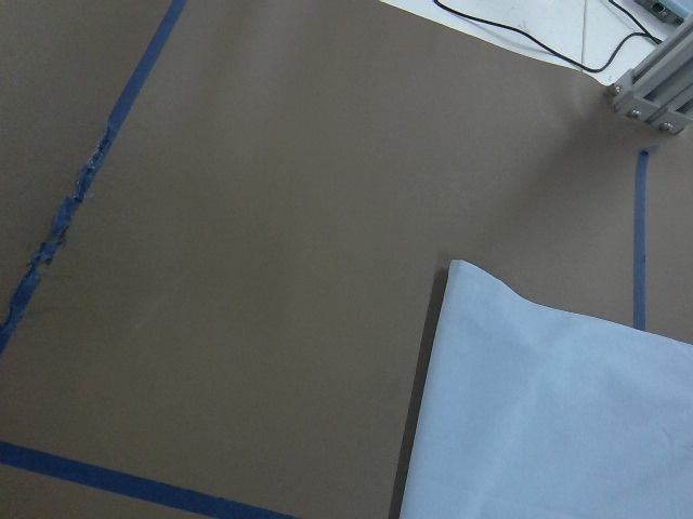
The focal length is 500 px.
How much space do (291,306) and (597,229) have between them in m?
0.248

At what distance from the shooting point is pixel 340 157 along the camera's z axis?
14.34 inches

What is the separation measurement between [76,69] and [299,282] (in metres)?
0.212

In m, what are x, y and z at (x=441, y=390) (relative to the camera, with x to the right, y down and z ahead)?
(0.059, 0.081, 0.317)

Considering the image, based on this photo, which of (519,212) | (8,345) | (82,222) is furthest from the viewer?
(519,212)

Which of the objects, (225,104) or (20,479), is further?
(225,104)

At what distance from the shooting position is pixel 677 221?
415 millimetres

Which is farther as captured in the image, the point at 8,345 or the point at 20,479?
the point at 8,345

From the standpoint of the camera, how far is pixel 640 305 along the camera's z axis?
1.237ft

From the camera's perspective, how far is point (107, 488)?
0.855 ft

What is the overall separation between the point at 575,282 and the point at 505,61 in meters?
0.203

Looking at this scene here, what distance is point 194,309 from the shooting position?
30.3 cm

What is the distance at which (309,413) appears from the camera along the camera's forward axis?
297mm

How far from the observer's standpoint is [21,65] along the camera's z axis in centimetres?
33.3

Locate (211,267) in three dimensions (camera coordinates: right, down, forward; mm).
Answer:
(-85, 3, 315)

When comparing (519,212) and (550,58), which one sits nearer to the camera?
(519,212)

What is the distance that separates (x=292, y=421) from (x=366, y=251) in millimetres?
120

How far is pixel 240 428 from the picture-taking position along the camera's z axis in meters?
0.285

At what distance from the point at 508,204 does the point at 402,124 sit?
0.333ft

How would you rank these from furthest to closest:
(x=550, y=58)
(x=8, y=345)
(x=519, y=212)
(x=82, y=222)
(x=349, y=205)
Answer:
(x=550, y=58) > (x=519, y=212) > (x=349, y=205) > (x=82, y=222) > (x=8, y=345)

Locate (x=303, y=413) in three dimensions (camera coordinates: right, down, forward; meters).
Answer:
(-0.025, 0.089, 0.296)

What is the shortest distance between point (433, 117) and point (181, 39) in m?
0.198

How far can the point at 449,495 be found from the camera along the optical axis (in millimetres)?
295
